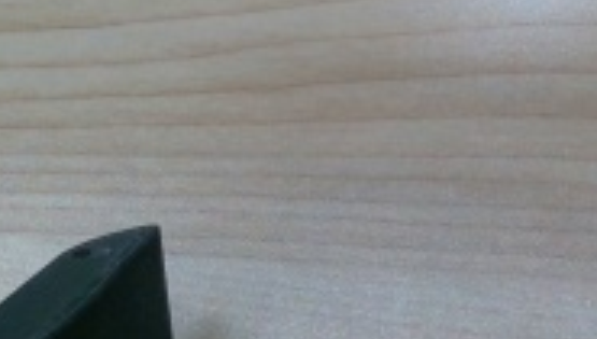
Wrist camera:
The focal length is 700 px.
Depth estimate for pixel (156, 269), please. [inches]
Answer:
Approx. 3.4 inches.
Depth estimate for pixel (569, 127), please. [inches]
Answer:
Approx. 4.6 inches.
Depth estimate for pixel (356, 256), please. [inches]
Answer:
Approx. 4.3 inches.
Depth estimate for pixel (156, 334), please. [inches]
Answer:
Approx. 3.4 inches.
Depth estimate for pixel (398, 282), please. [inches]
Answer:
Approx. 4.1 inches.
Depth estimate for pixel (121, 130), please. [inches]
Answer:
Approx. 5.0 inches.
